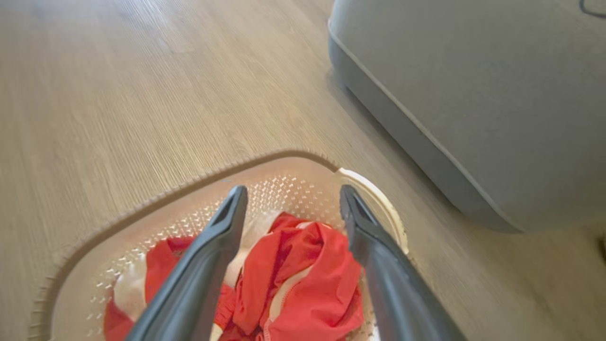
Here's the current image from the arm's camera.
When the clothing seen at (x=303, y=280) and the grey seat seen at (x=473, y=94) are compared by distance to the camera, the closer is the clothing.
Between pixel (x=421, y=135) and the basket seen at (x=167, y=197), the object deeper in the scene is pixel (x=421, y=135).
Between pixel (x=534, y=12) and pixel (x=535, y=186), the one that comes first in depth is pixel (x=534, y=12).
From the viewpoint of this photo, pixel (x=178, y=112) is 17.1 inches away.
